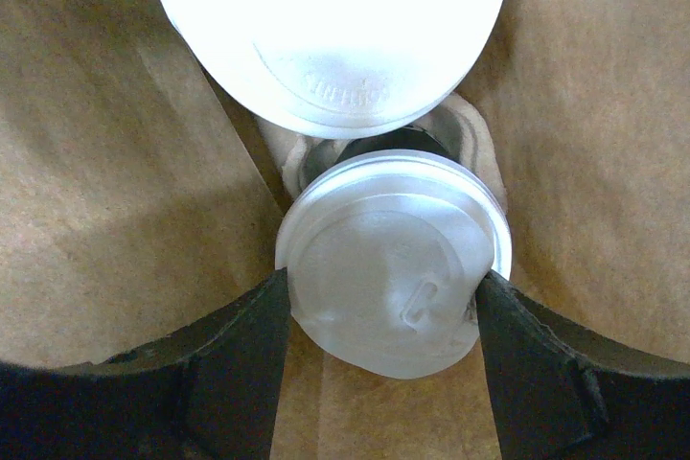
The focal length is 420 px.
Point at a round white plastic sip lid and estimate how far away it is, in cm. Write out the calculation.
Pixel: (395, 239)
Opposite edges: (291, 207), (472, 298)
Span in pixels = √((472 - 291)² + (298 - 207)²) = 203 px
Actual span ≈ 6.9 cm
Distance from the camera = focal length · actual span / span in pixels = 420 · 6.9 / 203 = 14.3 cm
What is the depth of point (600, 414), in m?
0.06
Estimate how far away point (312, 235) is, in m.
0.14
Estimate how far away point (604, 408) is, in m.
0.06
